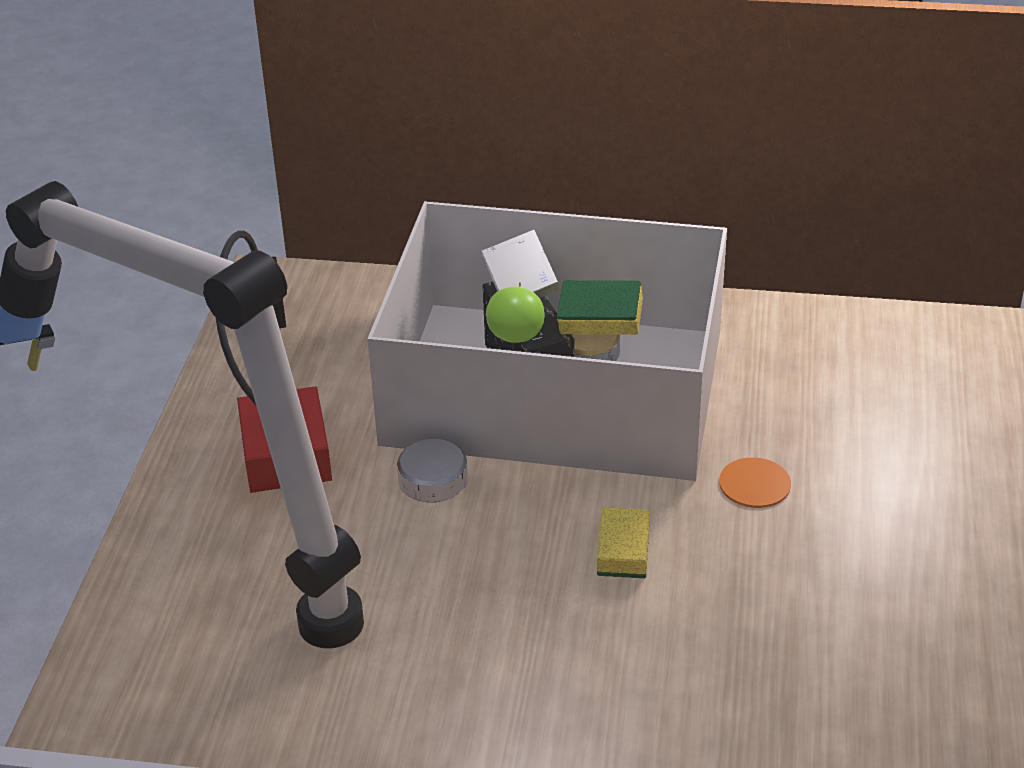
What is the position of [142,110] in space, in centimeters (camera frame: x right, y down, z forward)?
(-96.0, -71.1, 453.5)

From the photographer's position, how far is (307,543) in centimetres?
184.9

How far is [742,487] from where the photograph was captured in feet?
6.918

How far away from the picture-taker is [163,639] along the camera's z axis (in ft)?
6.377

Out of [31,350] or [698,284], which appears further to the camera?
[698,284]

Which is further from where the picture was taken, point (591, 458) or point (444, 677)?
point (591, 458)

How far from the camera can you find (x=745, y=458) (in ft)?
7.051

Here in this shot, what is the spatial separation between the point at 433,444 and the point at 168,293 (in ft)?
6.279

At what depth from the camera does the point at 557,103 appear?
101.58 inches

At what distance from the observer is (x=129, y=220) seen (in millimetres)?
4137

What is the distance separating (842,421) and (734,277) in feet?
1.874

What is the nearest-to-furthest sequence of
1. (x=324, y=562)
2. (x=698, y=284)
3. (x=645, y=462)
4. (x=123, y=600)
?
1. (x=324, y=562)
2. (x=123, y=600)
3. (x=645, y=462)
4. (x=698, y=284)

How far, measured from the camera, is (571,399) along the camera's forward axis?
81.94 inches

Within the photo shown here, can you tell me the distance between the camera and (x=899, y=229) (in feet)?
8.628

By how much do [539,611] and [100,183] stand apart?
2.633 m

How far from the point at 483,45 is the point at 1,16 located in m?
2.858

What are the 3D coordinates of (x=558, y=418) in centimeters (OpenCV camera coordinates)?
(5.6, 4.2, 210.4)

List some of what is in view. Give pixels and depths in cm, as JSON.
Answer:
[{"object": "sponge", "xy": [623, 543], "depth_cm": 200.4}, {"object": "coaster", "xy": [755, 482], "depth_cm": 211.5}]
